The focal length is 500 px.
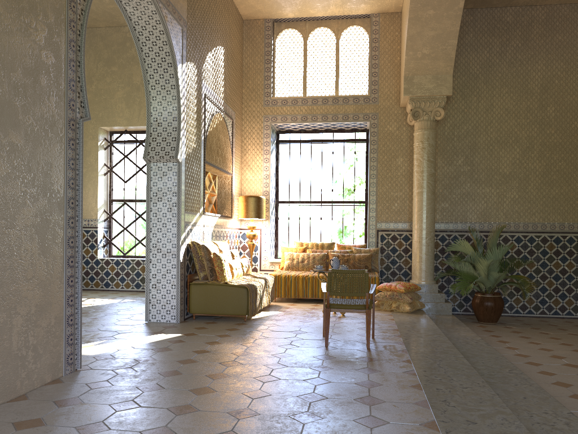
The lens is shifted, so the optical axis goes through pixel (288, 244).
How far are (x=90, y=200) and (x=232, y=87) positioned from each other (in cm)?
567

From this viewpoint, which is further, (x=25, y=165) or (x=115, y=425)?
(x=25, y=165)

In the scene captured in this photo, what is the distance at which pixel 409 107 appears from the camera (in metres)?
13.0

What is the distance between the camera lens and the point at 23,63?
17.0 ft

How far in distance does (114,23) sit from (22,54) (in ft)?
36.1

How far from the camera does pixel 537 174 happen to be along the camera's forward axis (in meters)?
13.4

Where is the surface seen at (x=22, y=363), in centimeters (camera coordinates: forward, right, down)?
(522, -278, 123)

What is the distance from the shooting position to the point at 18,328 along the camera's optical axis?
516 cm

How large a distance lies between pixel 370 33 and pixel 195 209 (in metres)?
7.73

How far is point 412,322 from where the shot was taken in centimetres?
1018

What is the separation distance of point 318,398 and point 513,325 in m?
8.56

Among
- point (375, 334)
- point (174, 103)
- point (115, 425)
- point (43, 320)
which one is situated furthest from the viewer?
point (174, 103)

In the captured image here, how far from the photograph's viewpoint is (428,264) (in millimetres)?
12955

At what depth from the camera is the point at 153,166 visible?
9693mm

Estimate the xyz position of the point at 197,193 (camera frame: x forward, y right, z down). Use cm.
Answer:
(1071, -195, -110)

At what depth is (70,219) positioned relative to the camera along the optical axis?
6.02 m

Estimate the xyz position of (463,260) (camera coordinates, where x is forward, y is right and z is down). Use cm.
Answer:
(1202, 420, 37)

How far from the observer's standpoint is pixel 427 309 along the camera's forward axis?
1260 cm

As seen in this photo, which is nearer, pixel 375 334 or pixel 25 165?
pixel 25 165

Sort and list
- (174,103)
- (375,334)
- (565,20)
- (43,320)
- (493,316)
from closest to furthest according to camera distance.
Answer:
(43,320), (375,334), (174,103), (493,316), (565,20)

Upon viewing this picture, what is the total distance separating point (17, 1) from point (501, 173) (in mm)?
12002

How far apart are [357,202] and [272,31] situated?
5512mm

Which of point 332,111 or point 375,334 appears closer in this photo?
point 375,334
